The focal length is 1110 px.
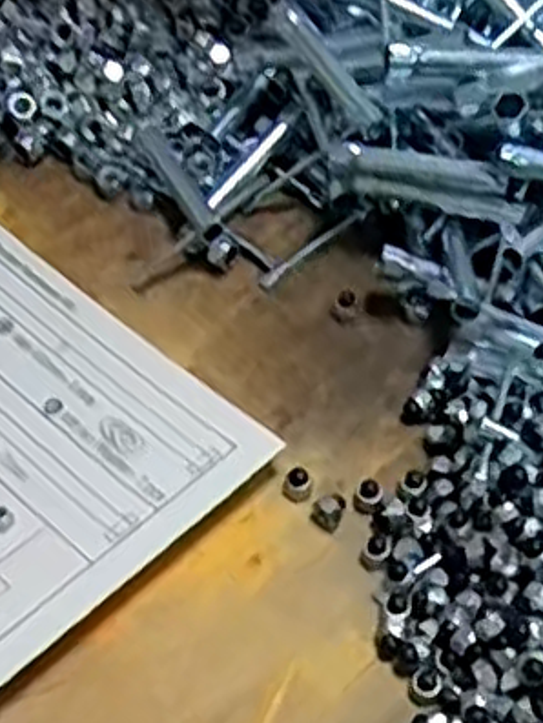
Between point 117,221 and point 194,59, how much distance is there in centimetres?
10.7

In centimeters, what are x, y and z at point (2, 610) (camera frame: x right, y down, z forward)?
(-11.0, 10.2, 44.8)

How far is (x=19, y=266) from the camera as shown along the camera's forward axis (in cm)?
57.3

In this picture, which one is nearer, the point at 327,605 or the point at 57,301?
the point at 327,605

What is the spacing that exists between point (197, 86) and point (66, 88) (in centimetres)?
7.5

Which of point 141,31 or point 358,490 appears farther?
point 141,31

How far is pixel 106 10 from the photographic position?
0.65m

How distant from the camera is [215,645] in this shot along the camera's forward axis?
0.46 m

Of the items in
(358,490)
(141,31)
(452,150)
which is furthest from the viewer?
(141,31)

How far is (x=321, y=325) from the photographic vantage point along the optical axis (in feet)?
1.84

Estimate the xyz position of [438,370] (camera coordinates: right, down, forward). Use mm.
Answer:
(79, 5, 528)

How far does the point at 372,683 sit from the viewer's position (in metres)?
0.44

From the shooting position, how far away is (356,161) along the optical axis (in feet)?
1.80

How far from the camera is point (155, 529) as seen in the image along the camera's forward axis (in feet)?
1.53

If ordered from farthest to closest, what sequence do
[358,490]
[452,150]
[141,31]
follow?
1. [141,31]
2. [452,150]
3. [358,490]

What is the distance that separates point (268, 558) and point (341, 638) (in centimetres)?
5.0

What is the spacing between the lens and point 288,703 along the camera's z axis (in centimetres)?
44.1

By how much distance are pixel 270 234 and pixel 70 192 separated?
117 mm

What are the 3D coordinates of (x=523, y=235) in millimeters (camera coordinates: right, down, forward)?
(118, -58, 525)

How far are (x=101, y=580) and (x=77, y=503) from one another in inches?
1.75

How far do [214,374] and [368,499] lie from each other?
0.354ft

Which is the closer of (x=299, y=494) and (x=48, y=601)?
(x=48, y=601)

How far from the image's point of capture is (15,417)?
521 mm
